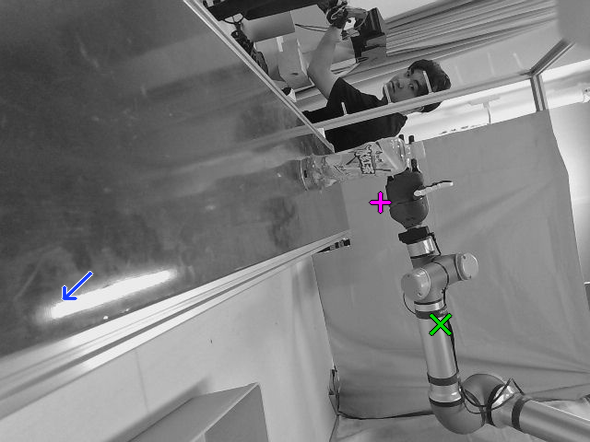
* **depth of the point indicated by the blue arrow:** 18.5 centimetres
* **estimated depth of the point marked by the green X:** 109.1 centimetres
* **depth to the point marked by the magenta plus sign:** 161.9 centimetres
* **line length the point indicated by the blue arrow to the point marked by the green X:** 104.7 centimetres
